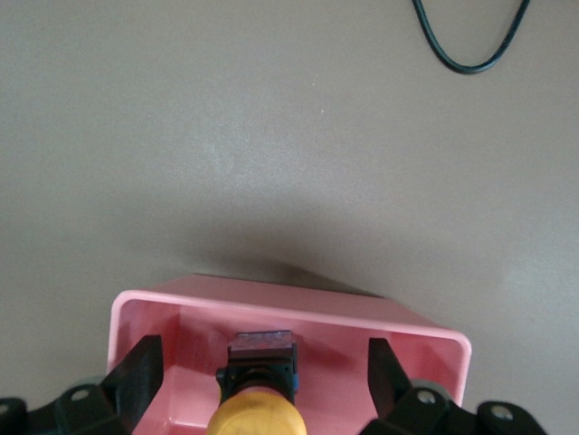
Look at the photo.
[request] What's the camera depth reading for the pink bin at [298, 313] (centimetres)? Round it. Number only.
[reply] 14
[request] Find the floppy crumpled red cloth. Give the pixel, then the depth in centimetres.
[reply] no floppy crumpled red cloth visible
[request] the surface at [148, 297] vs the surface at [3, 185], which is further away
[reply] surface at [3, 185]
